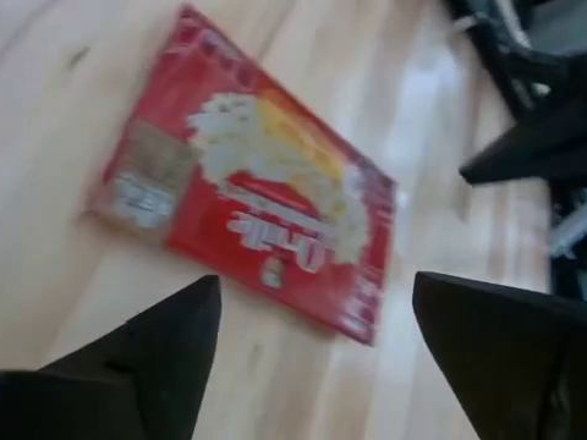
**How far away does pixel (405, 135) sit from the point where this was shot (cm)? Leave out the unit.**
34.3

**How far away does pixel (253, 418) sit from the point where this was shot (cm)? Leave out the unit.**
18.4

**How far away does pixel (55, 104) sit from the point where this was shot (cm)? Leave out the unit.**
14.5

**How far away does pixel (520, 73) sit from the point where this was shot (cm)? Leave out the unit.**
48.9

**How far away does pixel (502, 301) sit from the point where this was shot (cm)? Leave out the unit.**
7.6

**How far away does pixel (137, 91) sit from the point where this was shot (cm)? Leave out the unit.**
17.2

